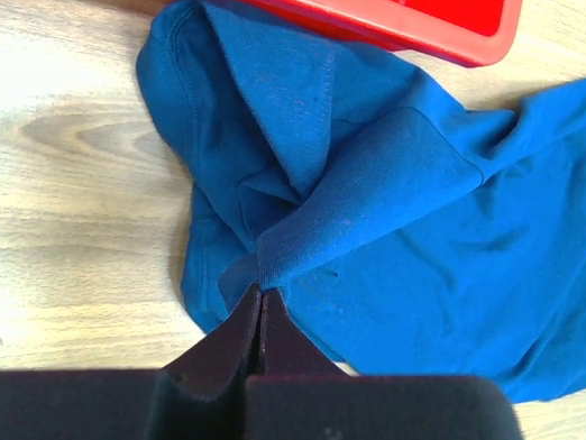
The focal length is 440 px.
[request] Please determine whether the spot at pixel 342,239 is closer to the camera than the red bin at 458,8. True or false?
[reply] True
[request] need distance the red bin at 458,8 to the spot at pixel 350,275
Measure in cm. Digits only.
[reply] 17.1
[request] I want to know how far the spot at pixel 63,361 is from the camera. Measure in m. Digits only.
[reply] 0.231
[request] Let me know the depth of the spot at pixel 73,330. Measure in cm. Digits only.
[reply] 23.1
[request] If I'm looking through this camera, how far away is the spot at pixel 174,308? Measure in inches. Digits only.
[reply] 10.1
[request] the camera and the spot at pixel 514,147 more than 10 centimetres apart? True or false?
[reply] True
